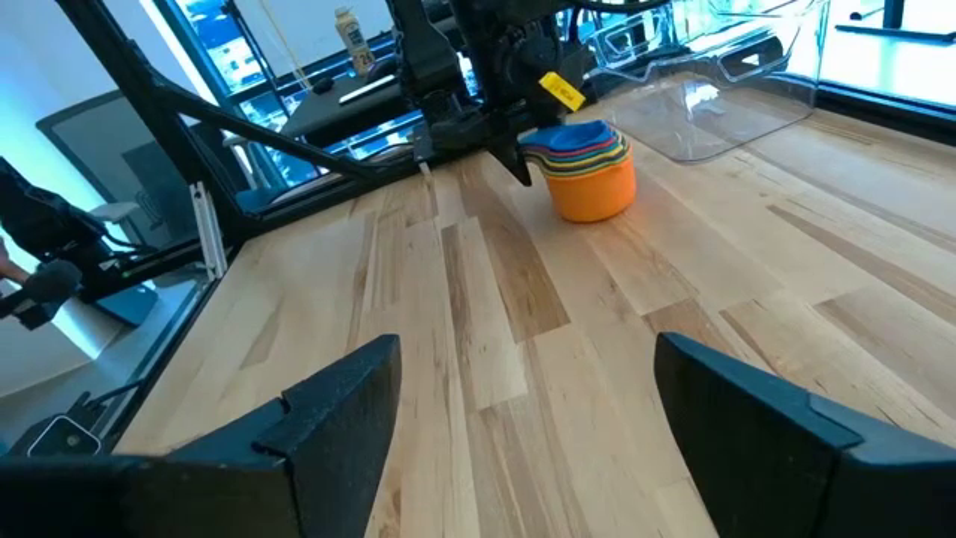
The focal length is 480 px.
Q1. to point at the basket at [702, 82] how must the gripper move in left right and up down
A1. Right: 18.9 centimetres, then up: 6.2 centimetres.

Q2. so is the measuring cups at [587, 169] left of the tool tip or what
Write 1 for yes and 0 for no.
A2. 0

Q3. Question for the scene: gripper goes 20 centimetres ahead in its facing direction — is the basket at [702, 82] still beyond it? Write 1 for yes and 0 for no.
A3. 1

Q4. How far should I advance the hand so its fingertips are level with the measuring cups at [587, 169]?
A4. Roughly 32.9 centimetres.

